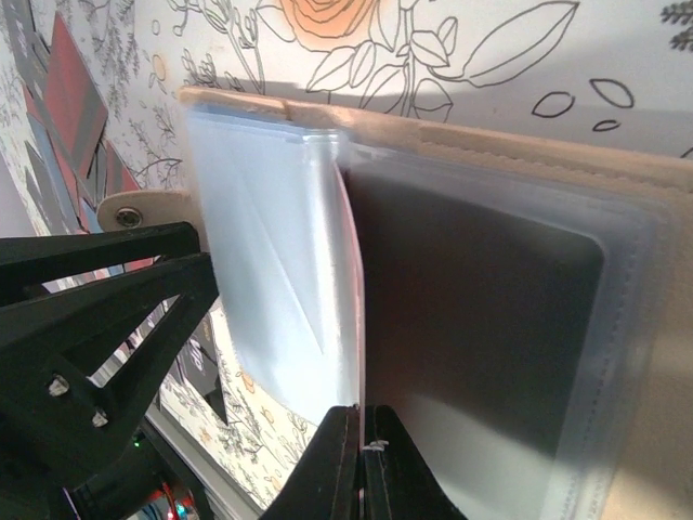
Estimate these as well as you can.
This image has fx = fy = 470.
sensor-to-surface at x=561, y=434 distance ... 8.5 centimeters
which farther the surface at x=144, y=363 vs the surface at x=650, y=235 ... the surface at x=144, y=363
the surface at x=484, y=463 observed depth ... 10.3 centimeters
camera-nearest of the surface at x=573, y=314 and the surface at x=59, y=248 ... the surface at x=573, y=314
